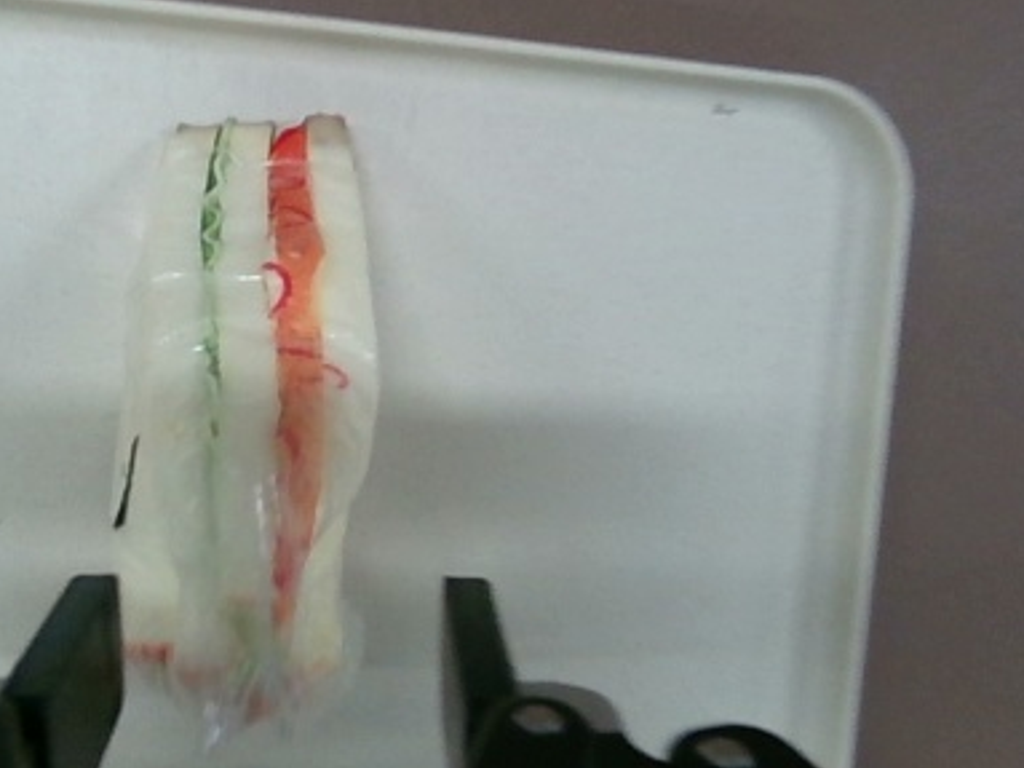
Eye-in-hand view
1. Can you estimate how long the sandwich located at 249,413 is? A rough figure will do.
142 mm
2. Checking: how far is the sandwich located at 249,413 from my camera right now? A rough figure will do.
209 mm
